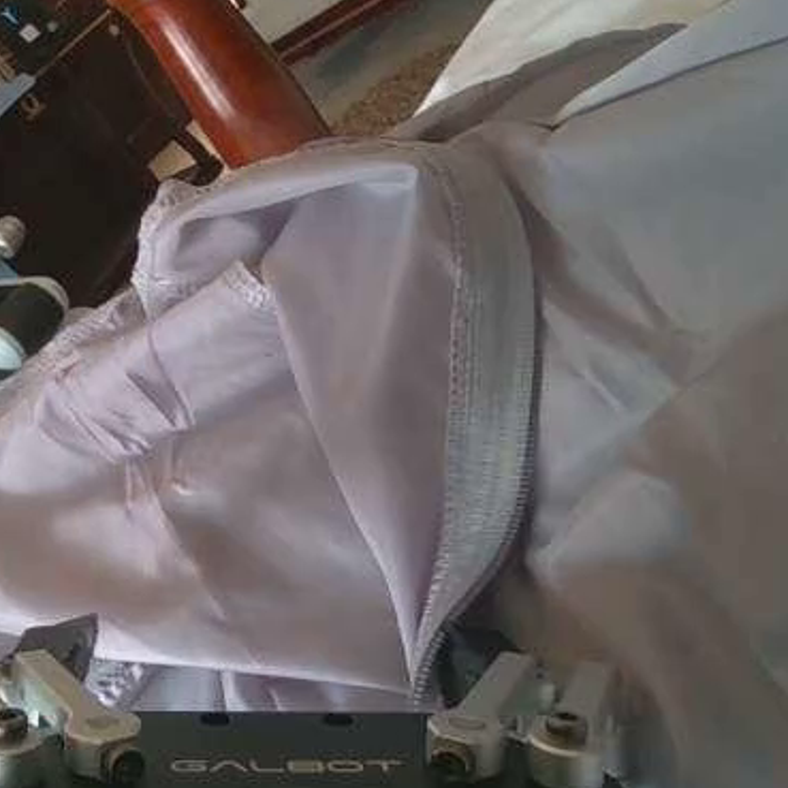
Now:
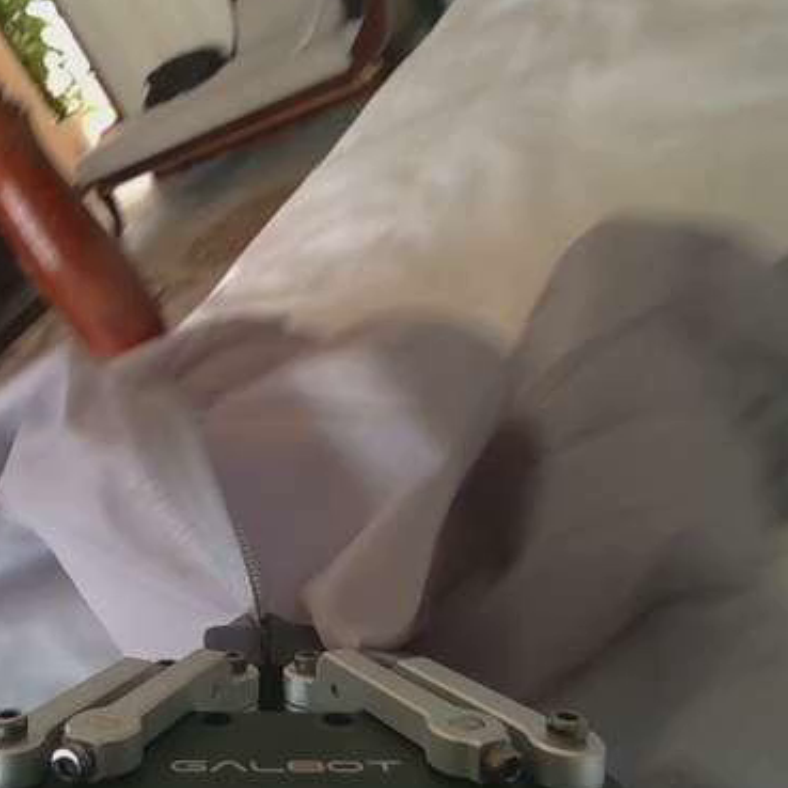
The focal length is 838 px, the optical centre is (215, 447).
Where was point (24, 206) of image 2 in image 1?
[188, 45]
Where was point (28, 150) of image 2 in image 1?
out of view
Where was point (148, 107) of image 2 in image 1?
out of view
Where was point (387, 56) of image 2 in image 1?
out of view
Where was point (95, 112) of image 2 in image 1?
hidden
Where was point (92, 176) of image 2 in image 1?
hidden
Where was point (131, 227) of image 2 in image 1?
hidden
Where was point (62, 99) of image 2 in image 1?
out of view
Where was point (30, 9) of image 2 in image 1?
out of view
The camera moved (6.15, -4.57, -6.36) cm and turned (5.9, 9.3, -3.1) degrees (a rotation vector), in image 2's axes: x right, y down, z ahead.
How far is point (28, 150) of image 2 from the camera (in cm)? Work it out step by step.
Match in image 1: out of view, so can't triangulate
Depth ≈ 79.2 cm
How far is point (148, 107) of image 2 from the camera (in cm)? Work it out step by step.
Match in image 1: out of view, so can't triangulate
Depth ≈ 407.2 cm
